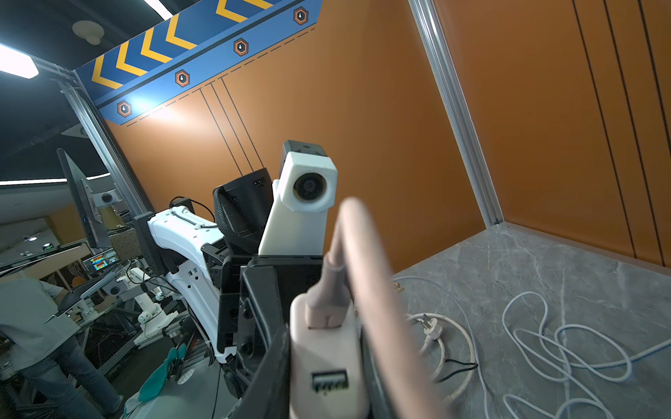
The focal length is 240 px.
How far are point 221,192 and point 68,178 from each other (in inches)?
24.03

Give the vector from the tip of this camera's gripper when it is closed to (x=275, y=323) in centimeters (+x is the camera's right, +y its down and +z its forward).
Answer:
(-2.6, 0.9, 2.8)

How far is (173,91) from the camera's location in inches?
27.91

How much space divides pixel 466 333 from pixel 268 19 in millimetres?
882

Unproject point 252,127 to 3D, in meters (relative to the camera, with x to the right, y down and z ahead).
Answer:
(-0.233, -0.218, 0.731)

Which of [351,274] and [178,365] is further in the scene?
[178,365]

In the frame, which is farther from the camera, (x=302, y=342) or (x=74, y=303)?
(x=74, y=303)

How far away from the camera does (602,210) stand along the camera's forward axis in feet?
1.58

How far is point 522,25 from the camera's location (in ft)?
1.56

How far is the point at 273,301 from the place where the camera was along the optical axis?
0.14 m

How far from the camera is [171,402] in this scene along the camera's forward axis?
2.170 ft

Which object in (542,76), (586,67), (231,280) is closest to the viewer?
(231,280)

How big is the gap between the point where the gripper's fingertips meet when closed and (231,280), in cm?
9.9

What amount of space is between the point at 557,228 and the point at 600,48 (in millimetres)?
392

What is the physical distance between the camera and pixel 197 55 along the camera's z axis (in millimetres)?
697

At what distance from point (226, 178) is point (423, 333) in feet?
2.19

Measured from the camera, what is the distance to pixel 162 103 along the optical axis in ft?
2.34

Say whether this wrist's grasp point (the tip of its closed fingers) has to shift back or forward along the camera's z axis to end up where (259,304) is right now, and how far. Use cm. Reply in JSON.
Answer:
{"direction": "forward", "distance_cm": 3.8}

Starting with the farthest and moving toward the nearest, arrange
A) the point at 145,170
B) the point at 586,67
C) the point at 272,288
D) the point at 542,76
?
1. the point at 145,170
2. the point at 542,76
3. the point at 586,67
4. the point at 272,288

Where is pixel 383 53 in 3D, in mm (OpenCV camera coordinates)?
(171, -423, 714)

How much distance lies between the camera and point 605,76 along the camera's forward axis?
1.283 ft

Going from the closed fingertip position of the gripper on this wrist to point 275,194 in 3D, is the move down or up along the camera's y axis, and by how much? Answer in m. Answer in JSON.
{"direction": "up", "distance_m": 0.056}

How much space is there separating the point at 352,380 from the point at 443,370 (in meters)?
0.45

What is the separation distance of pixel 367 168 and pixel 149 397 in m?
0.94

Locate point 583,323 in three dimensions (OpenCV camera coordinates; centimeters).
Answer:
(40.8, 18.1, 37.5)

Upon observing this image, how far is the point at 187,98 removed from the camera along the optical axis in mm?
713
